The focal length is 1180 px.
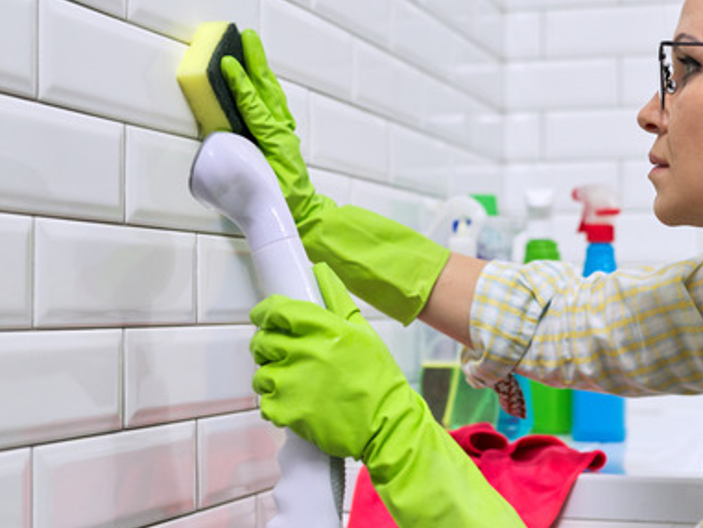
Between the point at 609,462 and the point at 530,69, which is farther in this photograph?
the point at 530,69

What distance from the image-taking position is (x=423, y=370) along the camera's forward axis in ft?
5.02

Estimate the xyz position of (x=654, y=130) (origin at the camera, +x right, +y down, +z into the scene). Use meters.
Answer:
(0.29, -0.13, 1.10)

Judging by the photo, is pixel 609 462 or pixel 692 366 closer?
pixel 692 366

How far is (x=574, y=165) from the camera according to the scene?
6.62 ft

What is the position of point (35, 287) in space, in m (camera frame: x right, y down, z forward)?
(-0.22, 0.02, 0.87)

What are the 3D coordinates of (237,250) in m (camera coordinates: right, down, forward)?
(-0.11, -0.01, 1.16)

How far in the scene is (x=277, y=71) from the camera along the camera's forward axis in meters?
1.22

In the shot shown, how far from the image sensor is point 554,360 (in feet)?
4.10

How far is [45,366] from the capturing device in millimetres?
881

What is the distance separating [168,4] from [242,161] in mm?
151

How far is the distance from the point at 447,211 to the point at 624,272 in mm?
347

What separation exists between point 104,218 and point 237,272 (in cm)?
23

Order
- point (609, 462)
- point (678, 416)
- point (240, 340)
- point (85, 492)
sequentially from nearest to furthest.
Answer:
point (85, 492) < point (240, 340) < point (609, 462) < point (678, 416)

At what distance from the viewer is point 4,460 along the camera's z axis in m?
0.84

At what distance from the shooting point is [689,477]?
1208 millimetres

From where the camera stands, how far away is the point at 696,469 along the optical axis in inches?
56.7

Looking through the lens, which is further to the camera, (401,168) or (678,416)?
(678,416)

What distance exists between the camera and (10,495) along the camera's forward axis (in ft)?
2.77

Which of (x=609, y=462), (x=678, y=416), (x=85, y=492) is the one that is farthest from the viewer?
(x=678, y=416)

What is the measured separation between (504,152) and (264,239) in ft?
3.74

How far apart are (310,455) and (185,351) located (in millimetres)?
191

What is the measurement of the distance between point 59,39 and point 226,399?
39 centimetres
